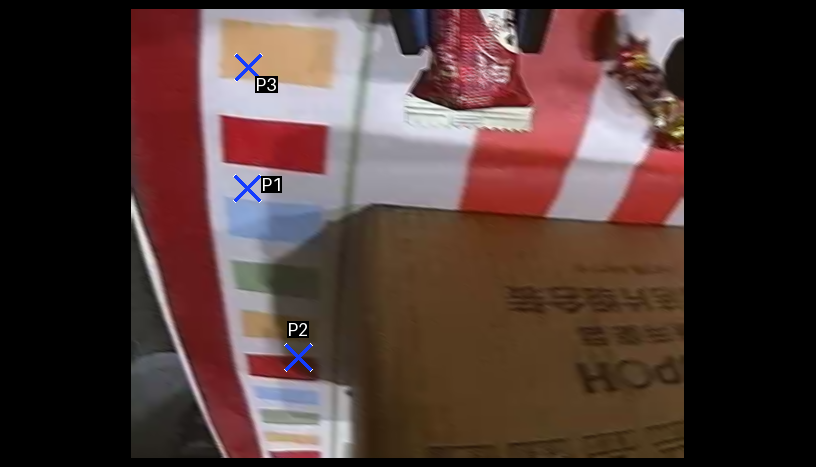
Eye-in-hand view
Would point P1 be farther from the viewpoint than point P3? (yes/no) Yes.
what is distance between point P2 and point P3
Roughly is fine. Around 17 centimeters.
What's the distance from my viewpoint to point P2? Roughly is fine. Around 27 centimeters.
